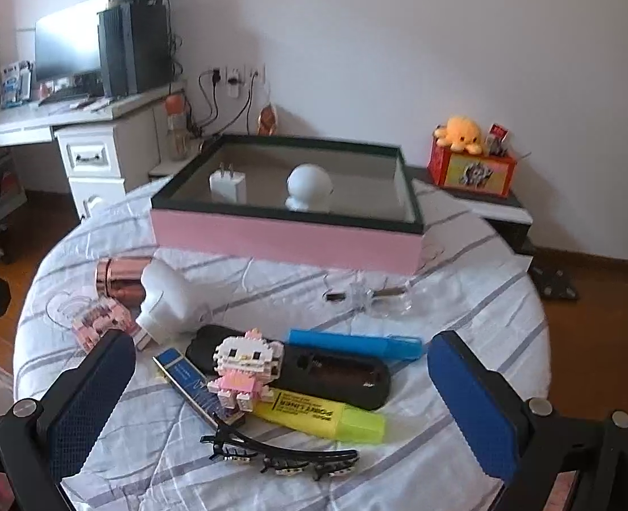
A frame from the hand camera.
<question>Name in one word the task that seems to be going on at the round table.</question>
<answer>Sorting</answer>
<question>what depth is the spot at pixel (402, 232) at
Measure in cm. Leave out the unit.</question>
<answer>32.1</answer>
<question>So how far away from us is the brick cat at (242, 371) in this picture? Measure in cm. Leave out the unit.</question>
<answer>20.8</answer>
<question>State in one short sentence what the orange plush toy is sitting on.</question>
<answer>The orange plush toy is sitting on a red box.</answer>
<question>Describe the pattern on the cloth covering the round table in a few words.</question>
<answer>Grey stripes on white</answer>
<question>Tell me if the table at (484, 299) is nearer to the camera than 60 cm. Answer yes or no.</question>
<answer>yes</answer>
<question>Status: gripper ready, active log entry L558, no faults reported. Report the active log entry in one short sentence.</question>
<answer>The active log entry is L558.</answer>
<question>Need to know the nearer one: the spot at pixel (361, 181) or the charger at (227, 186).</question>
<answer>charger at (227, 186)</answer>
